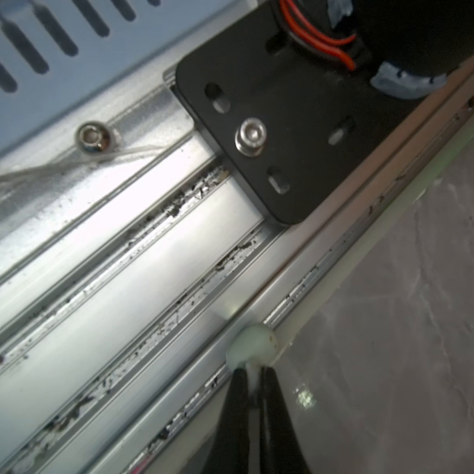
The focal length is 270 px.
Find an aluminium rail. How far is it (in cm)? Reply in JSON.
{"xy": [130, 267], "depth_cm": 9.4}
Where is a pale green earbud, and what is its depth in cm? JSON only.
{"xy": [252, 343], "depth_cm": 9.9}
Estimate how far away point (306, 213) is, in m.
0.103
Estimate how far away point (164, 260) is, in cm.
9.7
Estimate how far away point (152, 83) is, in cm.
9.7
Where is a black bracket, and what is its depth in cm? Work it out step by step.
Pixel: (274, 123)
Endpoints: (218, 34), (354, 168)
Size in pixels = √((354 − 218)² + (168 − 34)²) = 191 px
Actual size ≈ 7.1 cm
Distance = focal length × actual size / size in pixels = 270 × 7.1 / 191 = 10.0 cm
